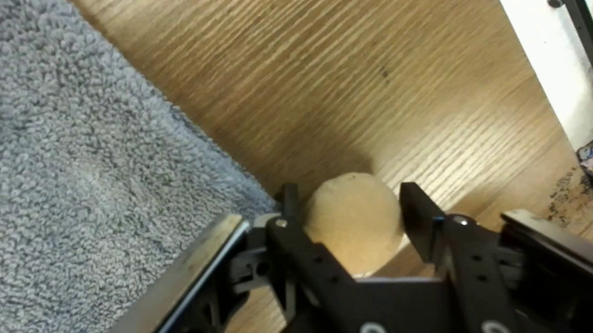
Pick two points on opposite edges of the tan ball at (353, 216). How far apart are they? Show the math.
Actual size ≈ 4.4 cm
Edge pixels: (319, 187), (395, 253)
Size in pixels = sqrt((395 - 319)^2 + (253 - 187)^2) = 101 px
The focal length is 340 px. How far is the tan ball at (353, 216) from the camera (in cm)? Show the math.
Depth = focal length * actual size / size in pixels = 340 * 4.4 / 101 = 14.8 cm
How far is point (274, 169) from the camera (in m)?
0.17
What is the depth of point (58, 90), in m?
0.13
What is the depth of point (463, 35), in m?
0.17
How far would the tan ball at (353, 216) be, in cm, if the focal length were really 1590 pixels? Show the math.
Depth = focal length * actual size / size in pixels = 1590 * 4.4 / 101 = 69.3 cm
